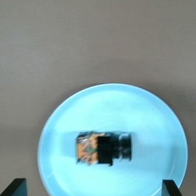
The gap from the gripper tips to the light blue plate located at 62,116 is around 14.1 centimeters.
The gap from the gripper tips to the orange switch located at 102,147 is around 10.9 centimeters.
